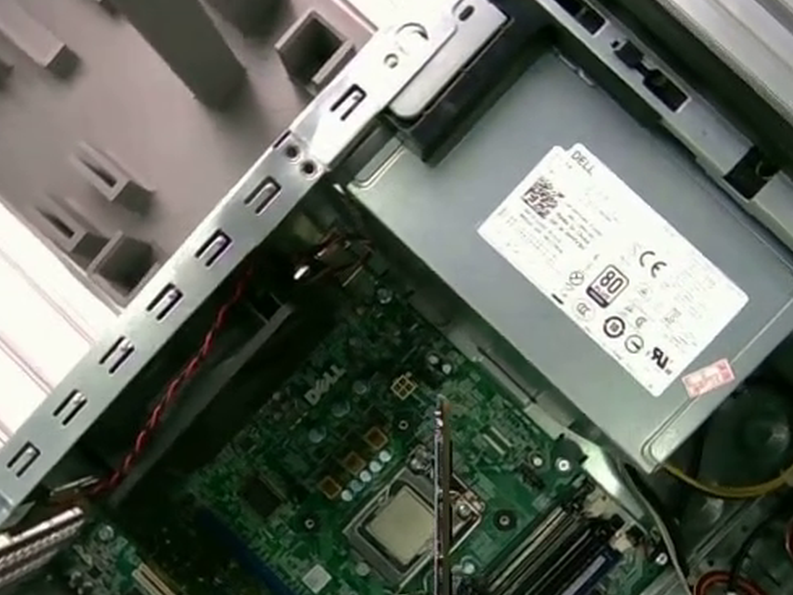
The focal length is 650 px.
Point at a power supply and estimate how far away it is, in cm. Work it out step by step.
Location: (597, 281)
Endpoints: (467, 137), (729, 391)
Size in the image = √((729 − 467)² + (391 − 137)²) = 365 px
True size ≈ 11.5 cm
Distance from the camera = focal length × true size / size in the image = 650 × 11.5 / 365 = 20.5 cm
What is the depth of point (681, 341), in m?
0.201
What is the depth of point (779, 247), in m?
0.198
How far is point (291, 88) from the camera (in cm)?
35.7
